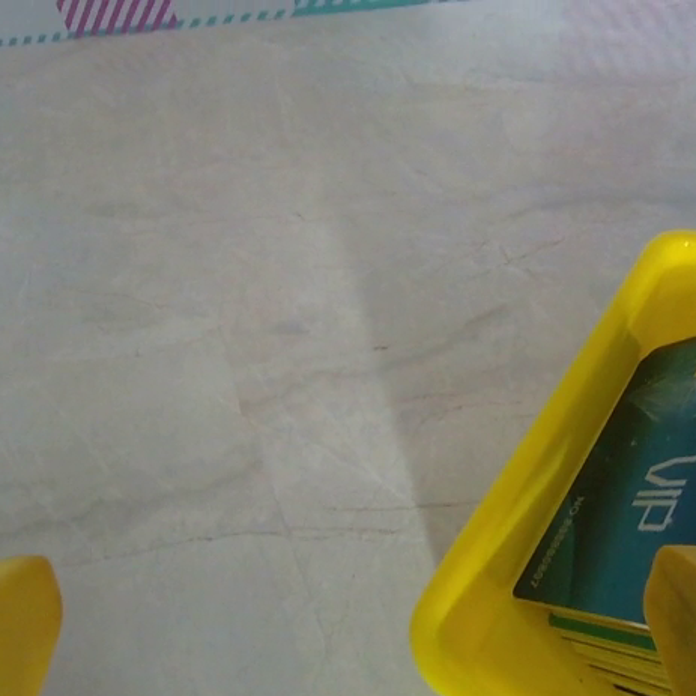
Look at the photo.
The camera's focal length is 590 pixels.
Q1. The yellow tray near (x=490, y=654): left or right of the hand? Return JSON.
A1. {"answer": "right"}

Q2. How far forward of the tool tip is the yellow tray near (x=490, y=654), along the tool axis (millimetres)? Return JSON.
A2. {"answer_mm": 24}

